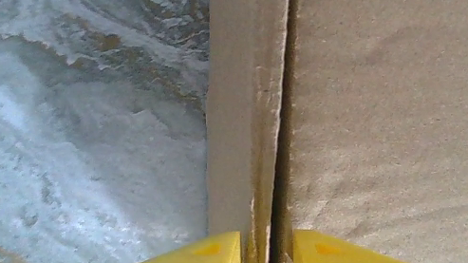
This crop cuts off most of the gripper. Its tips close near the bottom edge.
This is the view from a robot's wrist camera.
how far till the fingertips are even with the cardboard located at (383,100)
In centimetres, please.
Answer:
Approx. 3.4 cm
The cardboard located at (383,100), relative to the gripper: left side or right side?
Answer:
Right
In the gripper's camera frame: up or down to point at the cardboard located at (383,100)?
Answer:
Up
